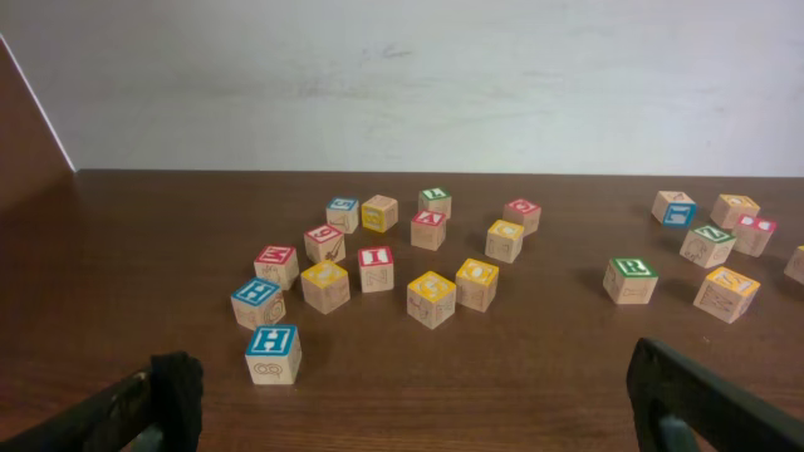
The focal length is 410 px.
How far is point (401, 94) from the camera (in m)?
0.586
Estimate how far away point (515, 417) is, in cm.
26.3
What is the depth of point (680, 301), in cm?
35.4
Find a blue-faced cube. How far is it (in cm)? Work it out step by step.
Position in the image: (258, 300)
Edges: (234, 309), (281, 296)
Apparent size = sqrt((281 - 234)**2 + (309 - 296)**2) = 49 px
True size ~ 3.9 cm
Distance = focal length * true size / apparent size = 410 * 3.9 / 49 = 32.6 cm
